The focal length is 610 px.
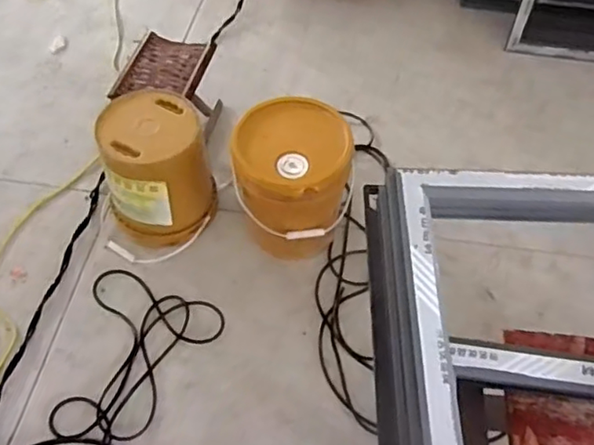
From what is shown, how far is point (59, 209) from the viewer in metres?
1.820

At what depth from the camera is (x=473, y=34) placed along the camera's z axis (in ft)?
7.696

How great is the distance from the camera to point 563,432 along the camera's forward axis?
2.418 feet

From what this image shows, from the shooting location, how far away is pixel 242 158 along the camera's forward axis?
152.7cm

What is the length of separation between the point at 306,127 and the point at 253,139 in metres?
0.136

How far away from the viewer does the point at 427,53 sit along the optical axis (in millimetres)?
2295

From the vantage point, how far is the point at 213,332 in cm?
162.1

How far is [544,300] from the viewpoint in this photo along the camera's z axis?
1.680 meters

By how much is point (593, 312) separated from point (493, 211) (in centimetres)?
107.9

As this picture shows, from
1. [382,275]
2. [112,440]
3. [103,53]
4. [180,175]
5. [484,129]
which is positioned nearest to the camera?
[382,275]

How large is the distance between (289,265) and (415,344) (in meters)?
1.093

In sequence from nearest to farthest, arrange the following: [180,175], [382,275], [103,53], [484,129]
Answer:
1. [382,275]
2. [180,175]
3. [484,129]
4. [103,53]

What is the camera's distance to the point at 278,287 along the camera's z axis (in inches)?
66.73

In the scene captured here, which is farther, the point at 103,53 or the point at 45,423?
the point at 103,53

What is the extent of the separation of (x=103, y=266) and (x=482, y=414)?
49.05 inches

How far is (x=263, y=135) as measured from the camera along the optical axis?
5.023 feet

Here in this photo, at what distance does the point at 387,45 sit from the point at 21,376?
1691 millimetres

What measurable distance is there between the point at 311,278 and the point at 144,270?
47.3cm

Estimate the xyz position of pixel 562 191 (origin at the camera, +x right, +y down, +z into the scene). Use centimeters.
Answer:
(33.9, -4.0, 77.7)

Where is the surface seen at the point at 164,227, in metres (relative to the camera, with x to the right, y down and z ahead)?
(-0.371, 0.014, 1.697)

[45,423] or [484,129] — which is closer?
[45,423]

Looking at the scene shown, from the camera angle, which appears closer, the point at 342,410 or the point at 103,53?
the point at 342,410

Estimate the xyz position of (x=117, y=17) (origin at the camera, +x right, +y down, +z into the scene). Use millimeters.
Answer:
(-708, -808, 2392)
